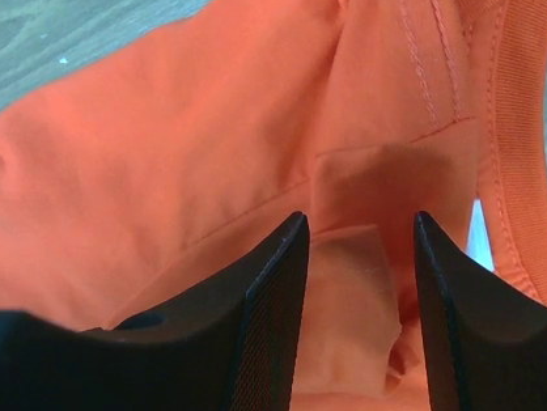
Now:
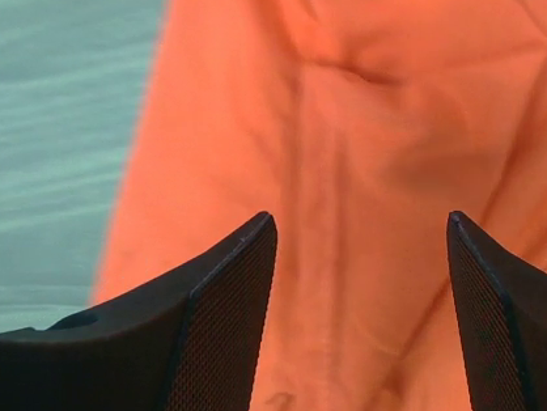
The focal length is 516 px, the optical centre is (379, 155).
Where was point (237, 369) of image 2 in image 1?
on the gripper
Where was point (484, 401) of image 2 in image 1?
on the gripper
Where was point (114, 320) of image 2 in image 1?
on the gripper
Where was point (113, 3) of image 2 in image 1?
out of view
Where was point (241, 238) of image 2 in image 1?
on the gripper
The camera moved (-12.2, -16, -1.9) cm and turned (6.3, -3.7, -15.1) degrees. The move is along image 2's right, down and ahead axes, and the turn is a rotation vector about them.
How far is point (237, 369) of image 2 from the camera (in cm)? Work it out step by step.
In image 1: it moves with the camera, so can't triangulate
Depth by eye ≈ 10.9 cm
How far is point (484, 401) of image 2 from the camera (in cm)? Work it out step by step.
In image 1: it moves with the camera, so can't triangulate
Depth by eye ≈ 9.9 cm
